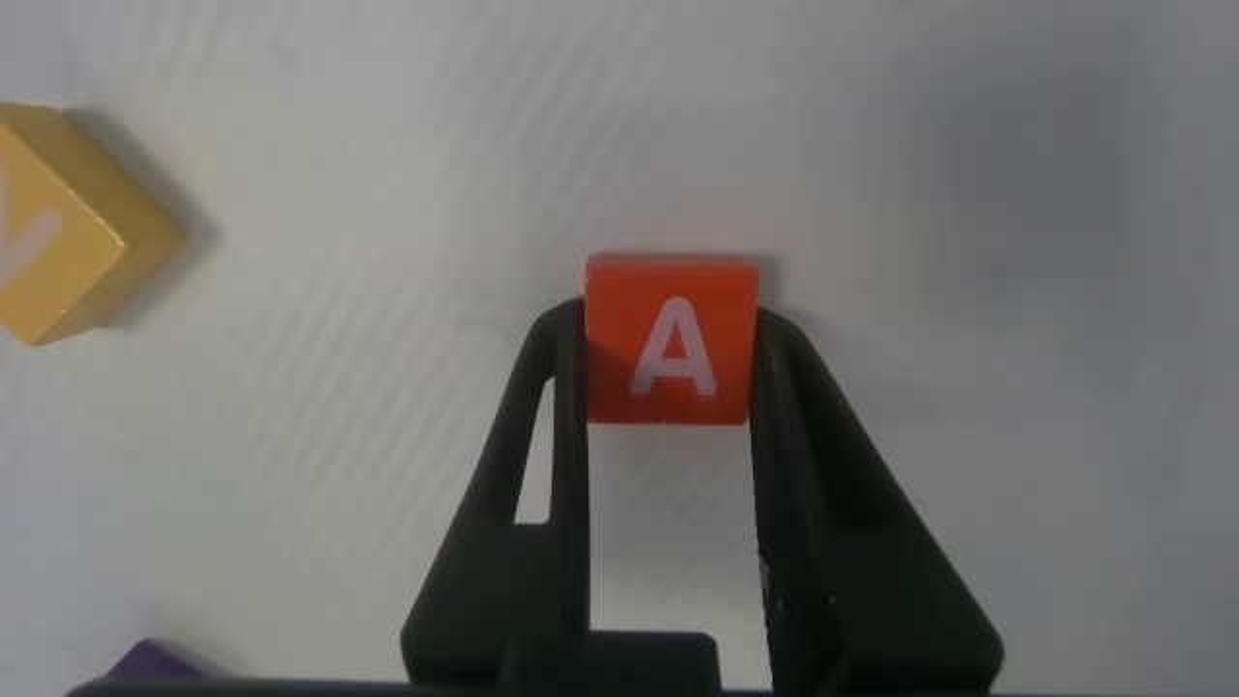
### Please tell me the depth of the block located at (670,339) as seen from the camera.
11.2 cm.

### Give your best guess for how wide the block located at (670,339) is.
3.0 cm.

